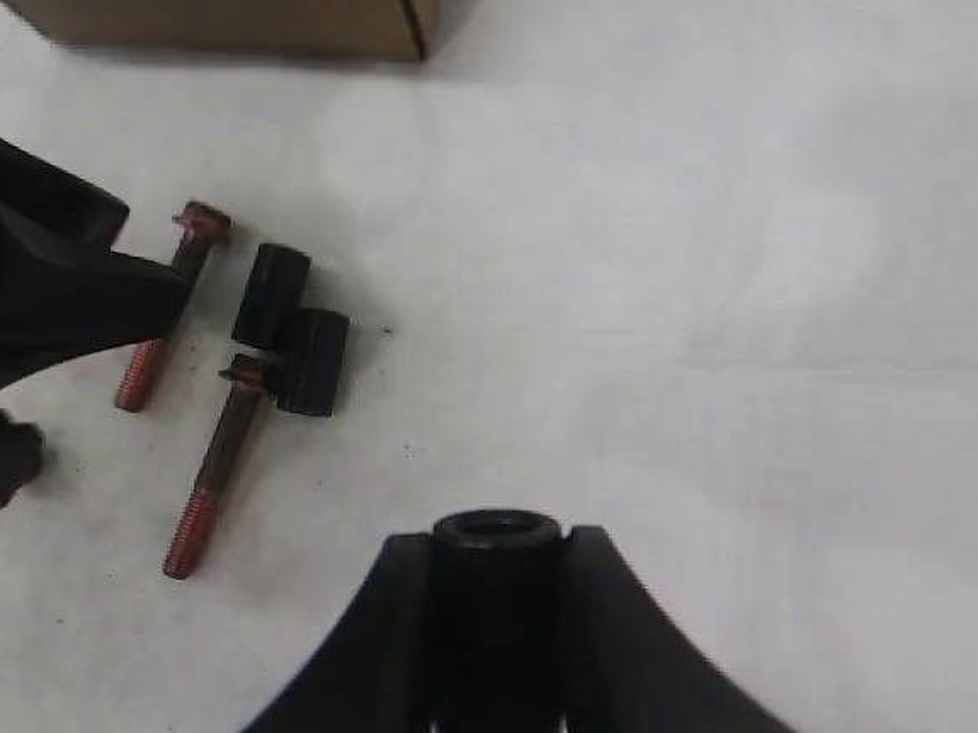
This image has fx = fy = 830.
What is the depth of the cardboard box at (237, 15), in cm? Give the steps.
Physical span ≈ 14.3 cm
Edges: (22, 15), (436, 15)
Apparent span = 436 − 22 = 414 px
Depth = focal length × physical span ÷ apparent span = 830 × 14.3 ÷ 414 = 28.7 cm
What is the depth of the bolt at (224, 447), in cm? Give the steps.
Physical span ≈ 7.3 cm
Edges: (186, 576), (252, 358)
Apparent span = √((252 − 186)² + (576 − 358)²) = 228 px
Depth = focal length × physical span ÷ apparent span = 830 × 7.3 ÷ 228 = 26.6 cm
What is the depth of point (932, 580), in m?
0.24
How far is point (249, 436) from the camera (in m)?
0.28
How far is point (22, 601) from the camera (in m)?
0.28
